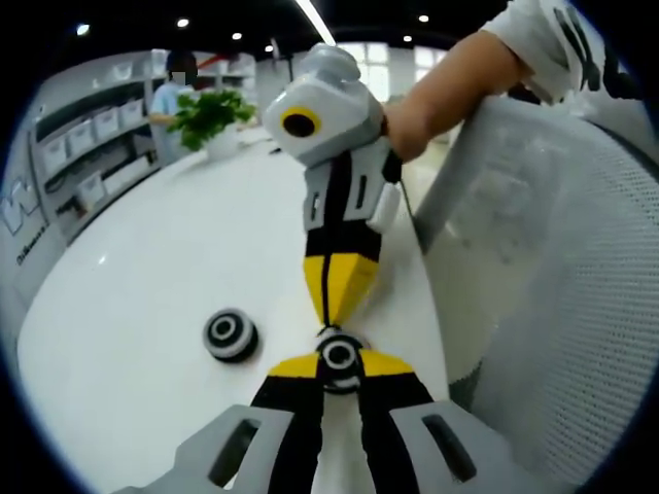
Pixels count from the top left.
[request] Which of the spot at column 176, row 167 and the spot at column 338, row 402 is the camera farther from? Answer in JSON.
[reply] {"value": "spot at column 176, row 167"}
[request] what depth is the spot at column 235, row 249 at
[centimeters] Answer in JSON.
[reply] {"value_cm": 24.4}
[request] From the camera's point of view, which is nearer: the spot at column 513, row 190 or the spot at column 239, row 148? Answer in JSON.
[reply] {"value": "spot at column 513, row 190"}
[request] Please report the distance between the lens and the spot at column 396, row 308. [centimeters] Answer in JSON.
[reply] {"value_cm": 16.9}
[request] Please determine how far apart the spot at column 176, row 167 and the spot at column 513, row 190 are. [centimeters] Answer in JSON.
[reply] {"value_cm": 123.2}
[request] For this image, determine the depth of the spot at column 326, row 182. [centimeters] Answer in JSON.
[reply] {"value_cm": 16.9}
